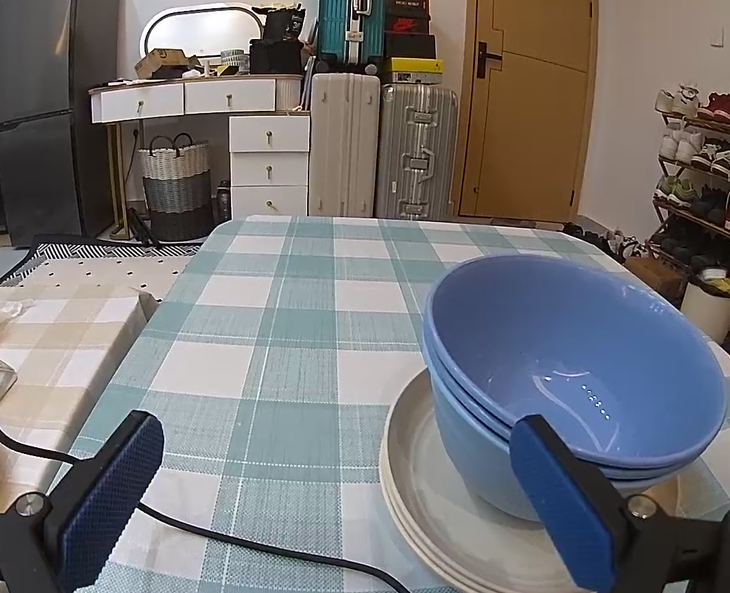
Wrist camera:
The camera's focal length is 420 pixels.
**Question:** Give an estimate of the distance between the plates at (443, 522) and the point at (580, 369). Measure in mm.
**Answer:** Approximately 158 mm

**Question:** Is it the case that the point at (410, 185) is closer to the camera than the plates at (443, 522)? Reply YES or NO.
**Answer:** NO

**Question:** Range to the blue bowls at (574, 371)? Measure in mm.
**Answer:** Approximately 299 mm

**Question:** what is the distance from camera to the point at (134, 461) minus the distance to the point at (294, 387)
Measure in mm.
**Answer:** Approximately -303 mm

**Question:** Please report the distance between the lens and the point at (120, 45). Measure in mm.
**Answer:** Approximately 2051 mm

